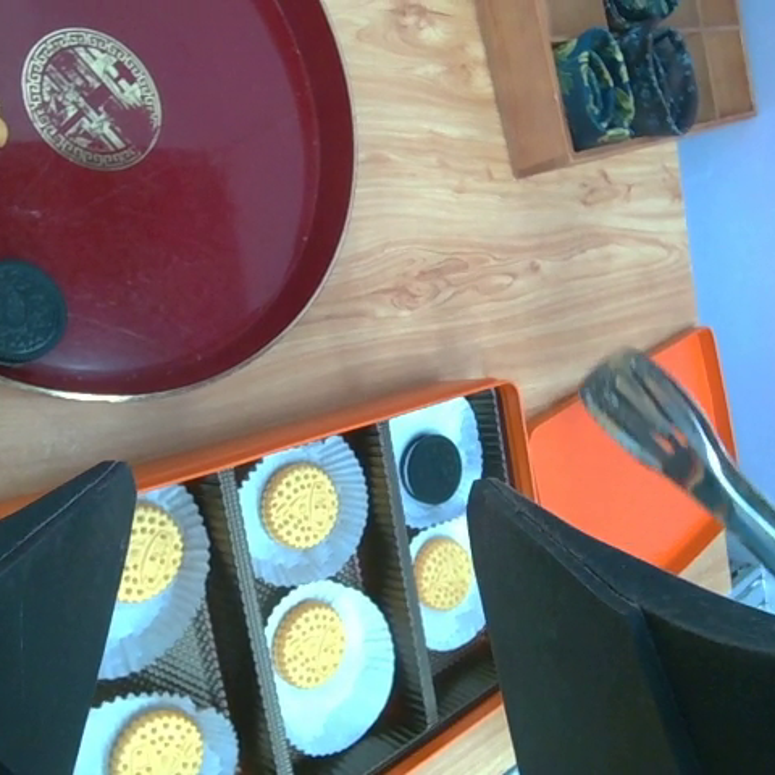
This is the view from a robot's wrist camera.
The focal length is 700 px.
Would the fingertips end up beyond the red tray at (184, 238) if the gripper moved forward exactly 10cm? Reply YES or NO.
NO.
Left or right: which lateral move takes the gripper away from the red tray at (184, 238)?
Right.
